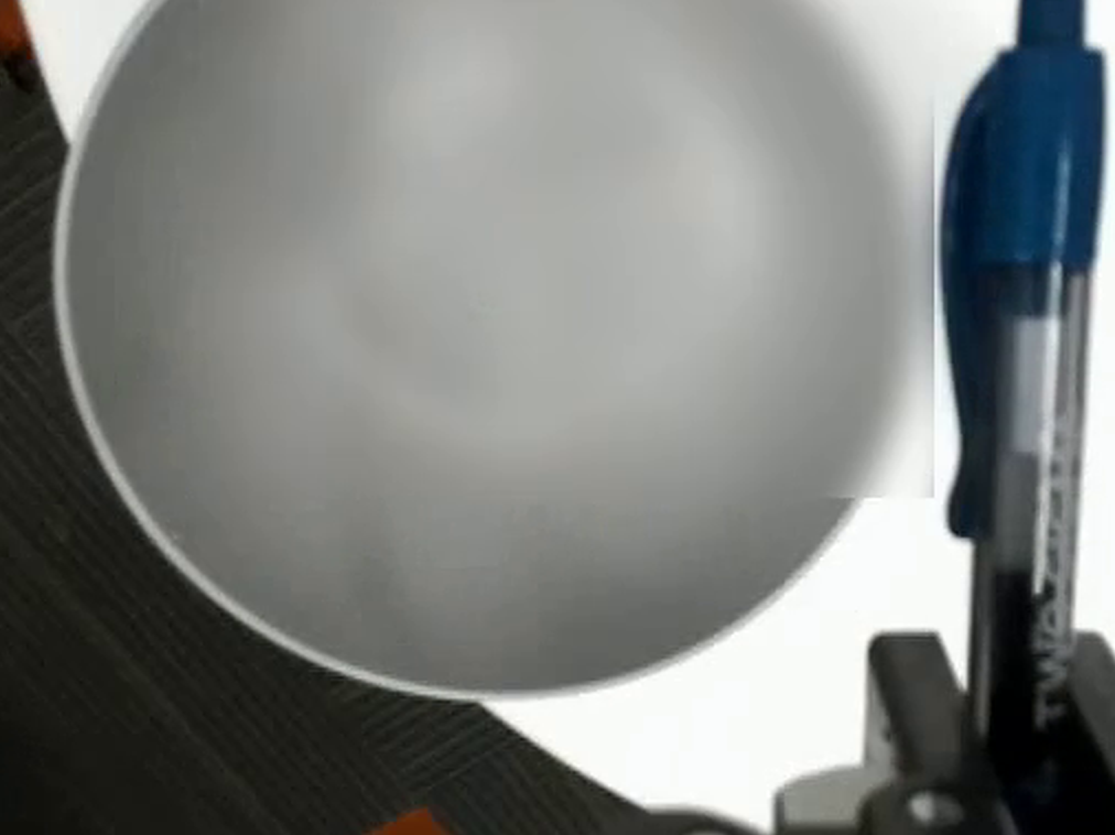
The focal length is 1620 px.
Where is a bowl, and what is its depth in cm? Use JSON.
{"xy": [479, 272], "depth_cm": 38.5}
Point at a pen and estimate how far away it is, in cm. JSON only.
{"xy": [1032, 181], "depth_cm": 14.2}
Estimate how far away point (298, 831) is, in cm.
125.8
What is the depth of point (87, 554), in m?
1.158
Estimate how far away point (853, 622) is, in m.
0.416
